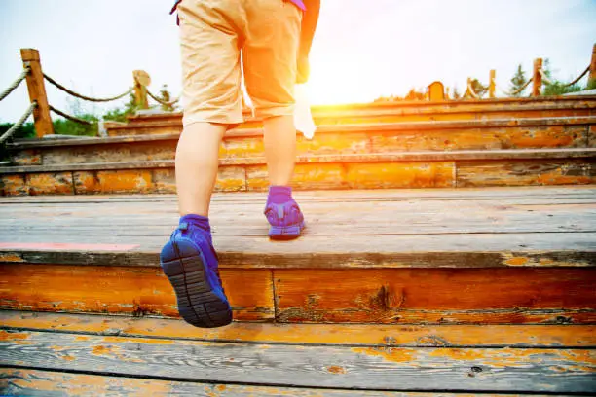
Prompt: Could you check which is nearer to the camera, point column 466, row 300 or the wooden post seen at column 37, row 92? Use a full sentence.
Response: Point column 466, row 300 and the wooden post seen at column 37, row 92 differ in depth, and the closer of them is point column 466, row 300.

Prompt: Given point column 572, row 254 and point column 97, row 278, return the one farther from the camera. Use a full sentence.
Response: Between point column 97, row 278 and point column 572, row 254, the one that lies farther from the camera is point column 97, row 278.

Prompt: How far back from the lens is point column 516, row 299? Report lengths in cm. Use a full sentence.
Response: Measured from the camera, point column 516, row 299 is 83.0 centimetres away.

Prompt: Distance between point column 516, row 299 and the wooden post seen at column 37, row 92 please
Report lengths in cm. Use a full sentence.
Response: The direct distance between point column 516, row 299 and the wooden post seen at column 37, row 92 works out to 288.7 centimetres.

